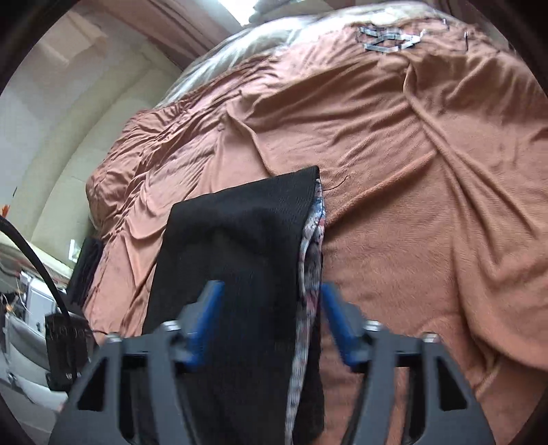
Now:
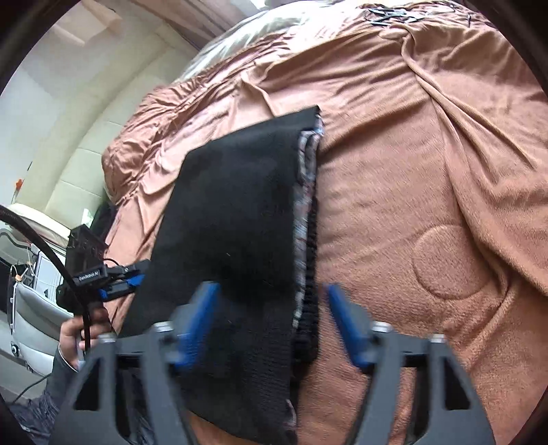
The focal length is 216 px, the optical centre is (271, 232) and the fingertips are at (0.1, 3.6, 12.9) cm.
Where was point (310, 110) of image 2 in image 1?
[309, 171]
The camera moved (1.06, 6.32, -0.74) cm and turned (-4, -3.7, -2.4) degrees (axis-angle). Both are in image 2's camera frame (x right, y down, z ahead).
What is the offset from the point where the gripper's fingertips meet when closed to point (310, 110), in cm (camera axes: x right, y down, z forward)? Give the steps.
Same point in image 1: (309, 171)
Lens distortion: too large to triangulate
Depth ≈ 20.1 cm
Right of the camera ≈ 4.2 cm
Down from the camera ≈ -13.1 cm
Offset = (right, down, depth) - fingertips = (4.2, -13.1, 20.1) - (0.1, 3.6, 12.9) = (4.1, -16.7, 7.2) cm
Between the fingers? no
